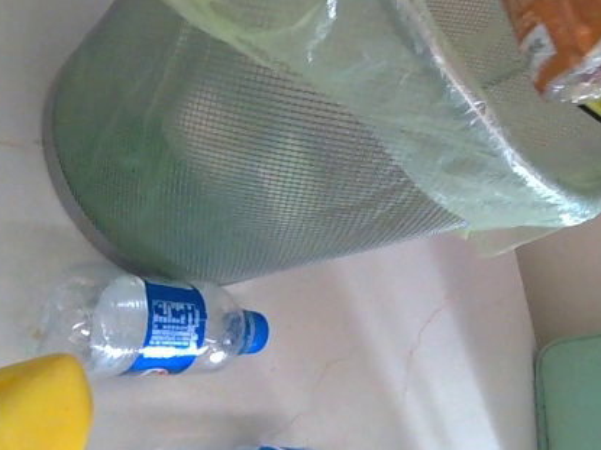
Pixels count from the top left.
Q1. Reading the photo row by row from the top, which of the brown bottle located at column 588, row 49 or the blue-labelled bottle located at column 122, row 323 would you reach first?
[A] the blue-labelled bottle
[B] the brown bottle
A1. B

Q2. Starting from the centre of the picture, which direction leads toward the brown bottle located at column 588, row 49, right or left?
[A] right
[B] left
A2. A

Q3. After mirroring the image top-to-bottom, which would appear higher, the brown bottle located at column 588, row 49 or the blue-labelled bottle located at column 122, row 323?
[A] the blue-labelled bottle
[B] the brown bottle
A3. A

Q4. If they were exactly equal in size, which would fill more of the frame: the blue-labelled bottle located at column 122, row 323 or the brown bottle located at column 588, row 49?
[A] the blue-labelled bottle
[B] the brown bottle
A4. B

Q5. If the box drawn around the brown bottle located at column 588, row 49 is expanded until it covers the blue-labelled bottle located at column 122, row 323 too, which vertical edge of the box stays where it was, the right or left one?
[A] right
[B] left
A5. A

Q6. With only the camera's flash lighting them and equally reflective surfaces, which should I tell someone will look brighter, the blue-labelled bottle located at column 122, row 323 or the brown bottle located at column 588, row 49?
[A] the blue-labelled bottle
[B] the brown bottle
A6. B

